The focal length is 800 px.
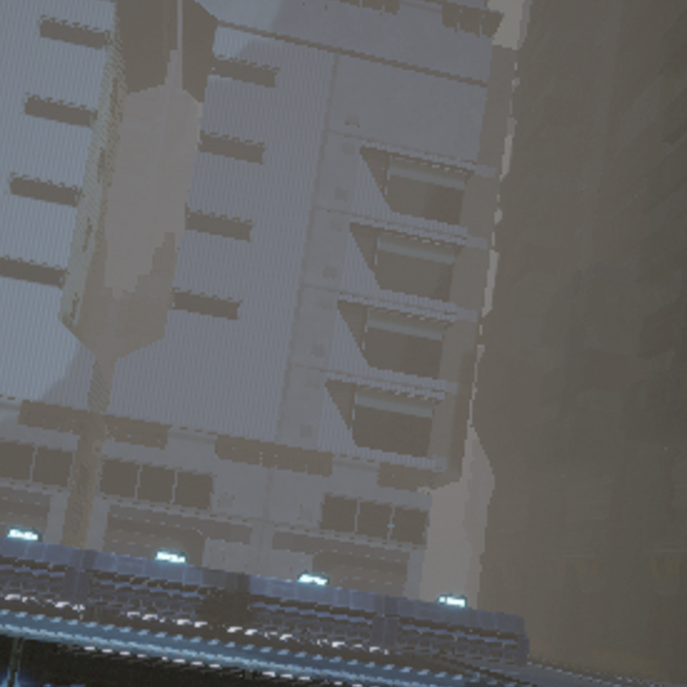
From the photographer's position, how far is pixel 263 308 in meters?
59.8

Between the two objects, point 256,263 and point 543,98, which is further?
point 543,98

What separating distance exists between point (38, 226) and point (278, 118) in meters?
19.4

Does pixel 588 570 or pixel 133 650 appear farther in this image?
pixel 588 570

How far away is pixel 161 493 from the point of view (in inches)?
2158

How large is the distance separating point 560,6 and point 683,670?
53.2 metres

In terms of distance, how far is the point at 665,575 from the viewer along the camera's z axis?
1579 inches

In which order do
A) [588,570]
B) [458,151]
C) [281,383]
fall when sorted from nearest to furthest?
1. [588,570]
2. [281,383]
3. [458,151]

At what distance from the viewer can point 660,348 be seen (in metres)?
42.5

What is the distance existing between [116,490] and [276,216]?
23.3m

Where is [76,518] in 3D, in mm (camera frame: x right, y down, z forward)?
(-20732, 13562, 59111)

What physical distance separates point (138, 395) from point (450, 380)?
24261 millimetres

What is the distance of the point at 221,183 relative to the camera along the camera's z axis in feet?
203

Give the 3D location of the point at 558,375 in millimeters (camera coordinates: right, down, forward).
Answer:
(13694, 2580, 53441)

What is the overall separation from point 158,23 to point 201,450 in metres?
34.9

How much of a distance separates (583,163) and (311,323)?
976 inches

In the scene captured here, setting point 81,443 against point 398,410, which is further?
point 398,410

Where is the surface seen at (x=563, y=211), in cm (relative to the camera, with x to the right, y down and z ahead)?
(1650, -922, 6612)

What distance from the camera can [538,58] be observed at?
71765 millimetres

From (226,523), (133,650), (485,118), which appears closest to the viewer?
(133,650)

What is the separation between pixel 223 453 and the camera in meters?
59.3

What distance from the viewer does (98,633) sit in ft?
53.7

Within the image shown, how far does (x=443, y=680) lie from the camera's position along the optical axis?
17901 mm
